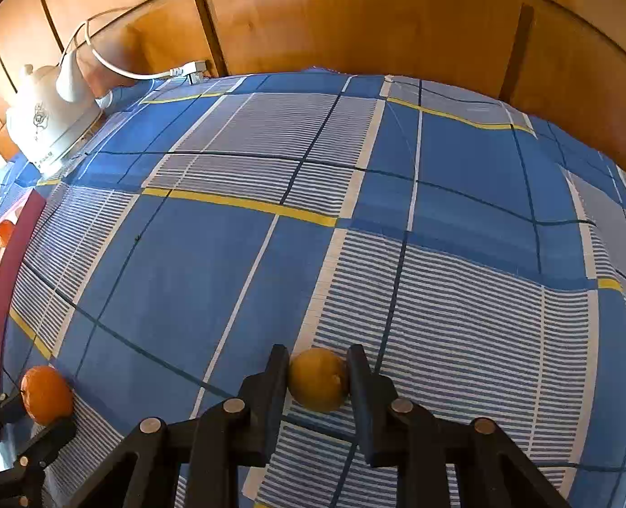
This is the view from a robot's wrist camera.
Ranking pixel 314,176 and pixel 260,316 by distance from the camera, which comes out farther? pixel 314,176
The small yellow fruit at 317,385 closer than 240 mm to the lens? Yes
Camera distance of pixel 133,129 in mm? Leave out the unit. 266
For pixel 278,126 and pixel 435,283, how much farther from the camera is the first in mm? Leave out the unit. 84
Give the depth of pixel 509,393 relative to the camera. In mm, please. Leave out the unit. 101
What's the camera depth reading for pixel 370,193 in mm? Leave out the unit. 171
